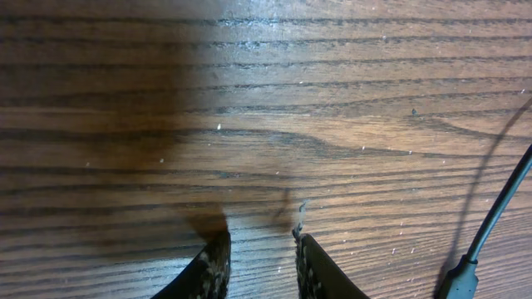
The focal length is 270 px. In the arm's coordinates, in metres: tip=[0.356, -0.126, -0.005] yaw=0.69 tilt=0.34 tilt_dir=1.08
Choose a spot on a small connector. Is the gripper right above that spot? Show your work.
Small connector: at (460, 281)
Spot straight below the gripper: (259, 236)
Gap right in the picture ≈ 0.113 m
Gap up in the picture ≈ -0.052 m
Picture right, in the arm's axes = (cos(yaw), sin(yaw)) = (cos(0.69), sin(0.69)) = (0.771, 0.637)
Picture up, in the arm's axes = (-sin(yaw), cos(yaw)) = (-0.637, 0.771)
Move = gap right · picture right + gap up · picture up = 0.113 · (0.771, 0.637) + (-0.052) · (-0.637, 0.771) = (0.120, 0.032) m
Goal = tip + move = (0.356, -0.126) + (0.120, 0.032) = (0.476, -0.094) m
Distance to move = √(0.120² + 0.032²) = 0.124 m
Lined up (within 0.02 m)? 0.124 ≥ 0.02, so no
